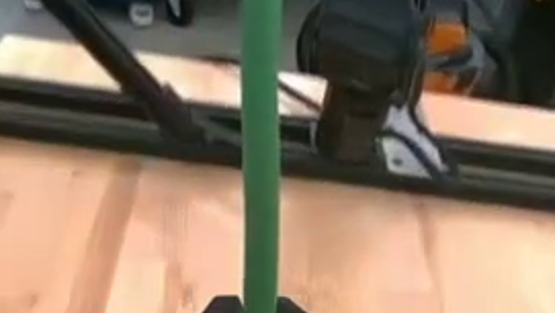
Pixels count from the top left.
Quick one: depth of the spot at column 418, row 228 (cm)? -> 56.0 cm or so.
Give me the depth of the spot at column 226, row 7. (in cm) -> About 286.3 cm.
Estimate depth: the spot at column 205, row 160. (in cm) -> Maybe 57.8 cm.
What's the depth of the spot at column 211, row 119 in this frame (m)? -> Roughly 0.598 m from the viewpoint.
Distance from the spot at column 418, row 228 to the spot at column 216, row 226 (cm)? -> Approximately 16.9 cm.
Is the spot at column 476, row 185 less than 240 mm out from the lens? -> No.
